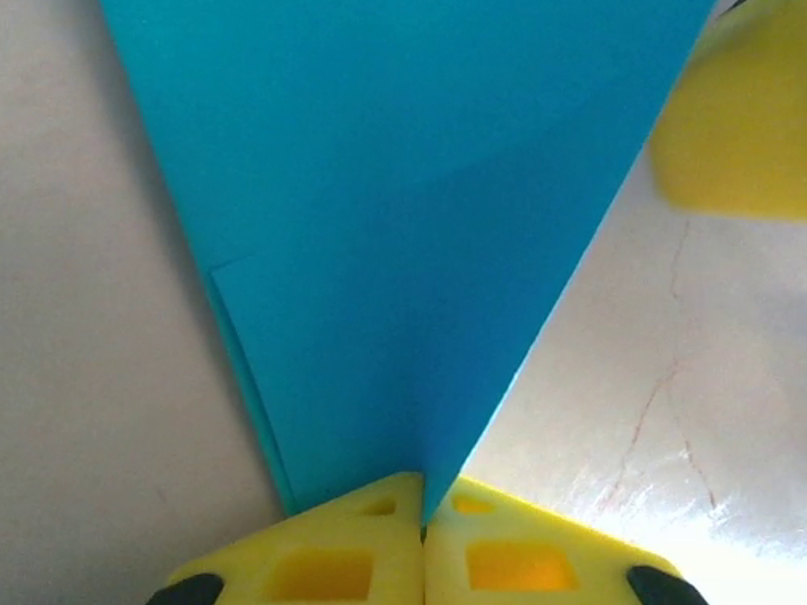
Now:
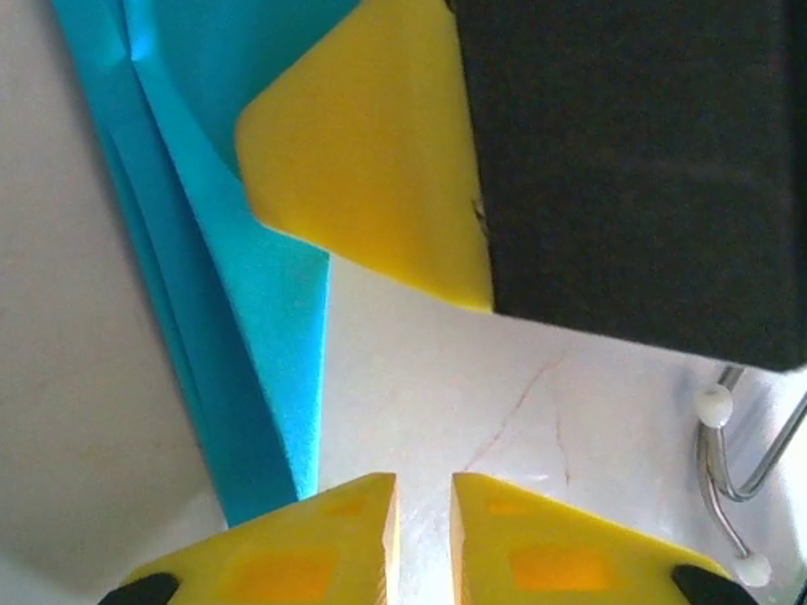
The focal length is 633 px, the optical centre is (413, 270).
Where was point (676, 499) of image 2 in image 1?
out of view
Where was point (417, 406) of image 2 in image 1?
[518, 471]
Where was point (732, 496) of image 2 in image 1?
out of view
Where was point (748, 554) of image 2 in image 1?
out of view
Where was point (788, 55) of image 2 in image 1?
out of view
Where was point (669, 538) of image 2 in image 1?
out of view
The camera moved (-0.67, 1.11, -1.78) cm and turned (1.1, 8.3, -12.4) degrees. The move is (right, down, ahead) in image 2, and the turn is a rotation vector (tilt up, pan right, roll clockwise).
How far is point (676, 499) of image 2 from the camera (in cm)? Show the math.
Same point in image 1: out of view, so can't triangulate
Depth ≈ 22.3 cm
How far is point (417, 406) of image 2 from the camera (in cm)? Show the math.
Same point in image 1: (518, 471)
Lens distortion: small
With the camera's turn undone = (518, 471) rotated by (-1.1, -8.3, 12.4) degrees = (380, 491)
Shift in y = 491 - 406 = 85 px
Pixels from centre = 491 - 270 = 221 px
Depth = (focal length · move down - pixels from centre · move ahead) / shift = (633 · 1.11 - 221 · (-1.78)) / 85 = (702.63 - (-393.38)) / 85 = 1096.01 / 85 = 12.9 cm
